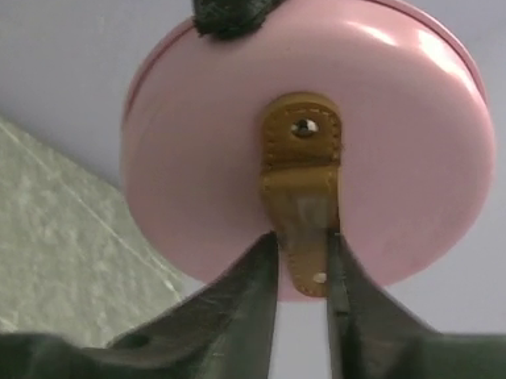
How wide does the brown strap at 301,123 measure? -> 1.8 centimetres
